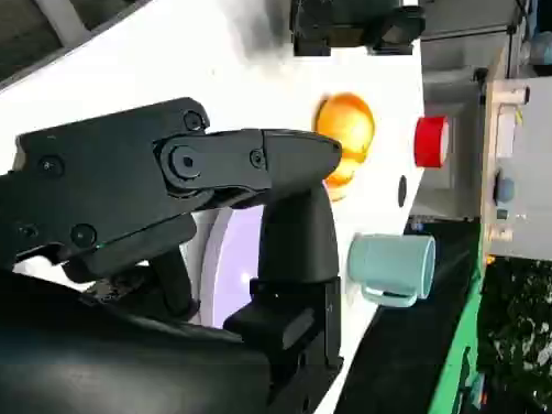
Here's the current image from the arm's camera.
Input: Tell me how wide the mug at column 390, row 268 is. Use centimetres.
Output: 11.4
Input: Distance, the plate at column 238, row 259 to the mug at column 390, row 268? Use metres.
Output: 0.260
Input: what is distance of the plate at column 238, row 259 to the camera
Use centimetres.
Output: 32.3
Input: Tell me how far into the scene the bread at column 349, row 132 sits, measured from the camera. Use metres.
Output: 0.411
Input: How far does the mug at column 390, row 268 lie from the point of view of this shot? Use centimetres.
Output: 52.2
